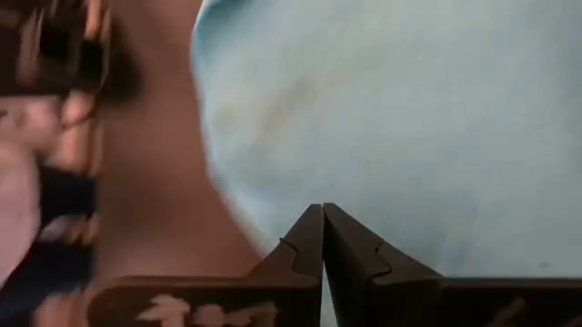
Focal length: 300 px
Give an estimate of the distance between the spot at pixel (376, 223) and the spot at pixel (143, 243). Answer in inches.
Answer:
5.5
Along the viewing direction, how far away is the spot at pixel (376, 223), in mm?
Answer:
120
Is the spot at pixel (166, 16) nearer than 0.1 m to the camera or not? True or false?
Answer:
false
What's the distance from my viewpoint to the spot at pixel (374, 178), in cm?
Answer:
12.4
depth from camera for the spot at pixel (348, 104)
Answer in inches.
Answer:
5.3
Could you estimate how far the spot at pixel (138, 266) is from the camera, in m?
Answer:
0.177
